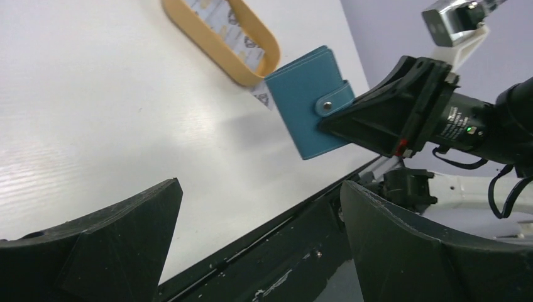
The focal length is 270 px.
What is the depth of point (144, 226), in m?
0.11
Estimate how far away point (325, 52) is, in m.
0.27
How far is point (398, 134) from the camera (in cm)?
27.6
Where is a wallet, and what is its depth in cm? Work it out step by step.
Pixel: (312, 92)
Opposite edges: (295, 60), (338, 147)
Span in the image = √((338 − 295)² + (147 − 60)²) = 97 px
True span ≈ 10.5 cm
Distance = focal length × true span / span in the image = 270 × 10.5 / 97 = 29.2 cm
